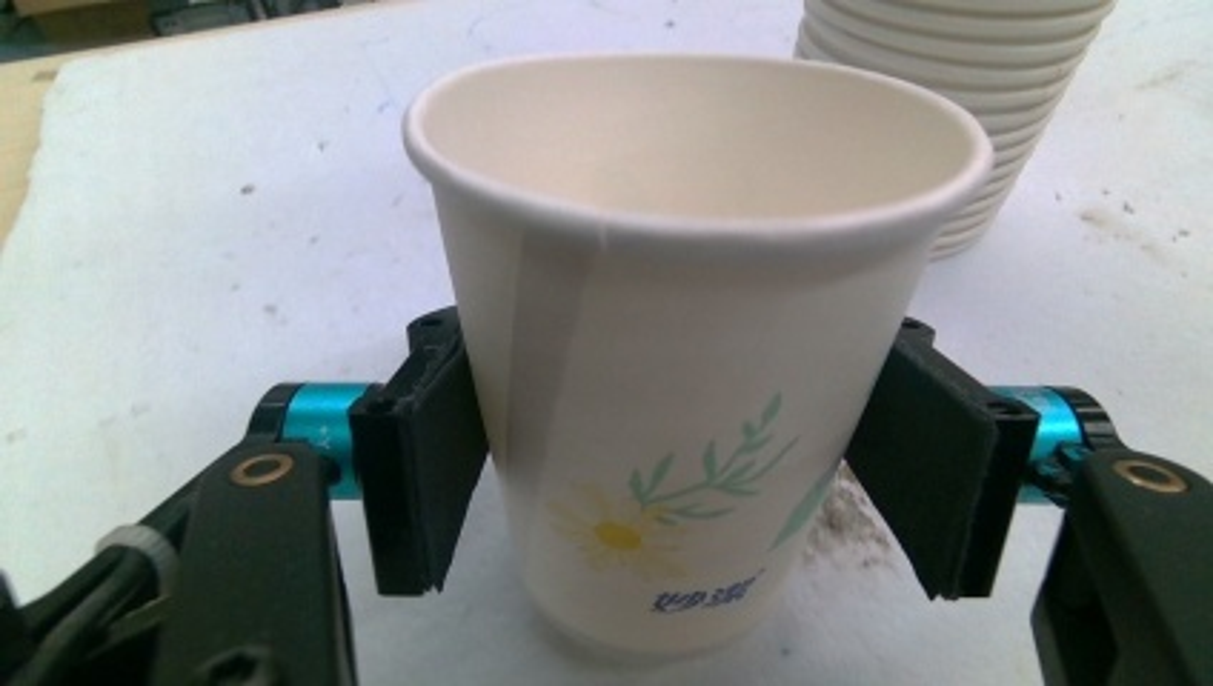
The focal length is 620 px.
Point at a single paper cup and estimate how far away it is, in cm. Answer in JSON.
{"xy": [673, 355], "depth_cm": 6.0}
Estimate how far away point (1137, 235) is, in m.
0.194
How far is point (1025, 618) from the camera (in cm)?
11.7
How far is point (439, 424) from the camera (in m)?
0.078
